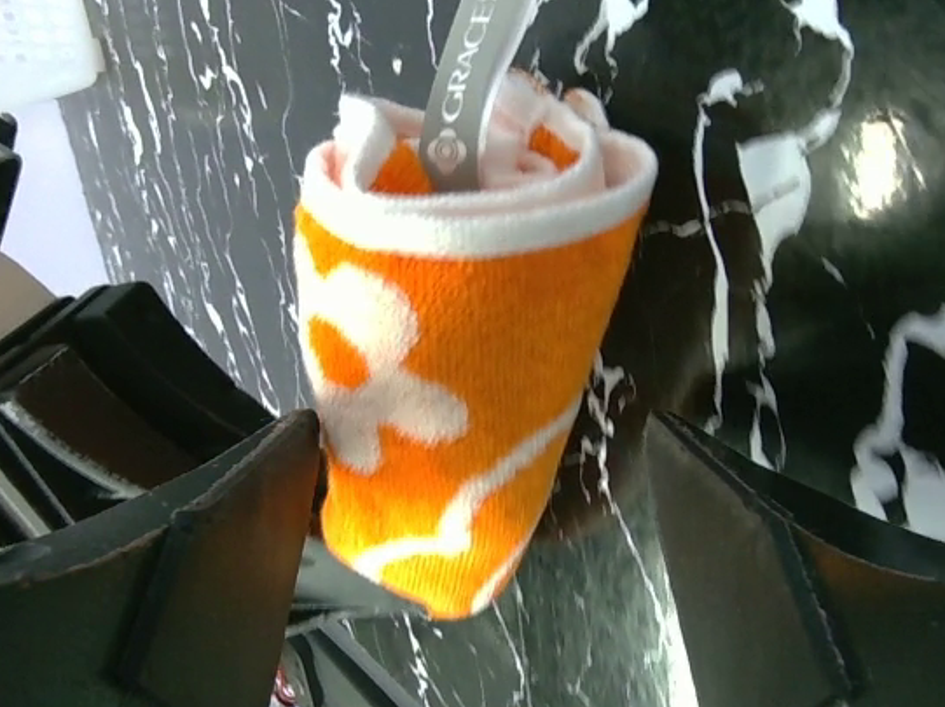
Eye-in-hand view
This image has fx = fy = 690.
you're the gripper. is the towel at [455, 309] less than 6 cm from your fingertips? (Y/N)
Y
